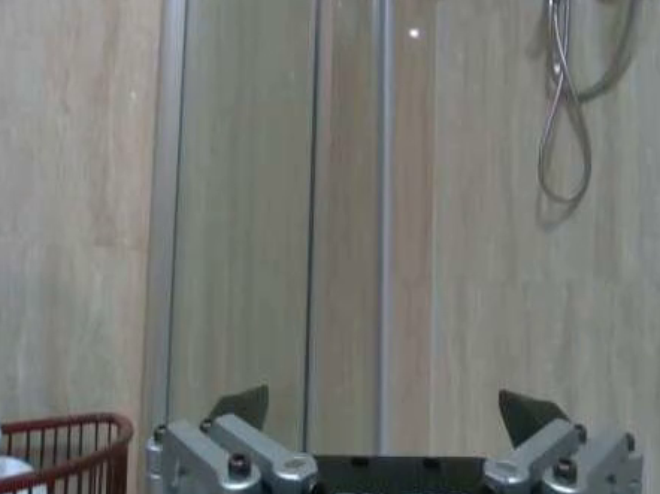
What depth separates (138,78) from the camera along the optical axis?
0.870 m

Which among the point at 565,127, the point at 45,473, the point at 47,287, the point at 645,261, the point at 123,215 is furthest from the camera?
the point at 565,127

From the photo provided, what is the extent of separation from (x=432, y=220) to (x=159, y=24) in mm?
874

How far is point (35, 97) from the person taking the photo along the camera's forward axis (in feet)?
2.506

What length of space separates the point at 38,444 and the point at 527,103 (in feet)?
4.023

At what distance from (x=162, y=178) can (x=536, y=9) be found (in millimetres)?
1045

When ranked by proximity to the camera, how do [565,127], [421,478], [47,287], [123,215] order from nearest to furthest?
1. [421,478]
2. [47,287]
3. [123,215]
4. [565,127]

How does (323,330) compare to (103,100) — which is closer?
(323,330)

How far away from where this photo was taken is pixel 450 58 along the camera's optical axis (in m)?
1.479

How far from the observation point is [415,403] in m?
1.381

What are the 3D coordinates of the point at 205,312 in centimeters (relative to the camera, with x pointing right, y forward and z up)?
(-19.9, 80.7, -7.9)

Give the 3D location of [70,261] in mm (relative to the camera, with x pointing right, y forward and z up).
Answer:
(-402, 790, -17)

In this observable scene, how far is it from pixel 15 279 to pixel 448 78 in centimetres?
118.5

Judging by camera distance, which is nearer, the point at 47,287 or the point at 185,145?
the point at 47,287

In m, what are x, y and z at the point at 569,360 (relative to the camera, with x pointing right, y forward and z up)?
(0.594, 1.168, -0.209)

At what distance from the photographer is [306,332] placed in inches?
24.37

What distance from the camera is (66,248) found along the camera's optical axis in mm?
786

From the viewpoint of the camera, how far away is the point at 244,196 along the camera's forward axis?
0.748 meters

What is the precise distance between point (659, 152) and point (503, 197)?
37.6cm

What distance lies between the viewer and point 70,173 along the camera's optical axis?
0.794 m

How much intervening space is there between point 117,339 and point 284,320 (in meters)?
0.344

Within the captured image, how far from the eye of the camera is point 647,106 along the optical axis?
1102 millimetres
